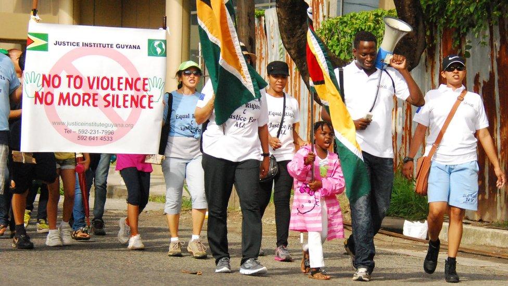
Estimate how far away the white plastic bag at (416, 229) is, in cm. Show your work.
Opposite edges: (402, 229), (427, 229)
Actual size ≈ 30.0 cm
Size in pixels = 427 − 402 = 25 px
Focal length ≈ 1410 px
Depth = focal length × actual size ÷ size in pixels = 1410 × 30.0 ÷ 25 = 1692.0 cm
